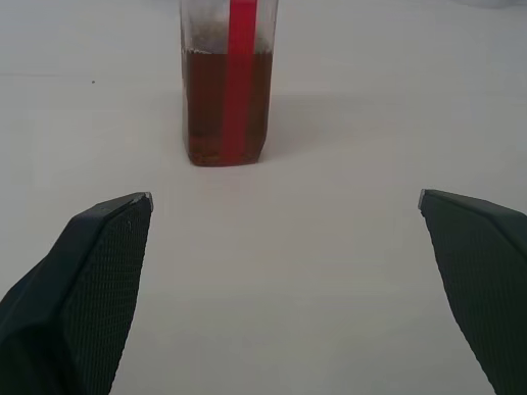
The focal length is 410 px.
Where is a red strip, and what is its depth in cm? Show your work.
Location: (238, 106)
Endpoints: (228, 43), (254, 44)
Size in the image = sqrt((254 - 228)^2 + (44 - 43)^2) = 26 px
Physical size ≈ 1.2 cm
Distance from the camera = focal length * physical size / size in the image = 410 * 1.2 / 26 = 18.9 cm
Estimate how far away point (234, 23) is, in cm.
17.9
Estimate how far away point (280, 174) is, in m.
0.202
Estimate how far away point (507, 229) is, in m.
0.073
